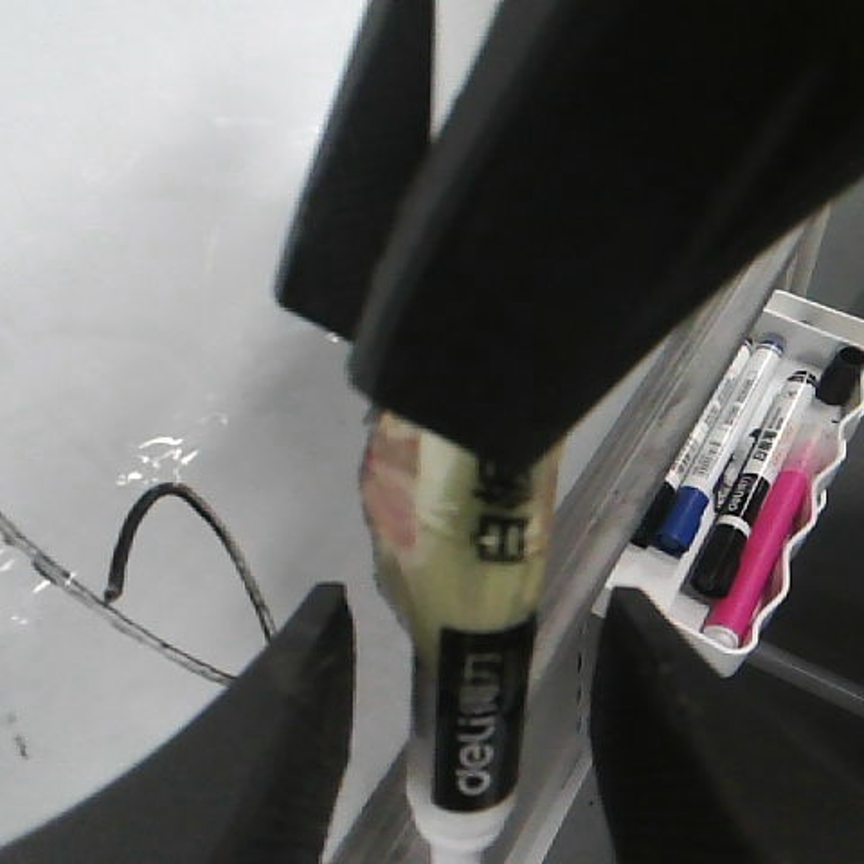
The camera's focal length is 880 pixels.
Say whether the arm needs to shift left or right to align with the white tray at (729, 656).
right
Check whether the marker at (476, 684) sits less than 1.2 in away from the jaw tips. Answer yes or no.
yes
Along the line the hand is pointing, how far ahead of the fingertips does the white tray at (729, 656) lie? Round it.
20 cm
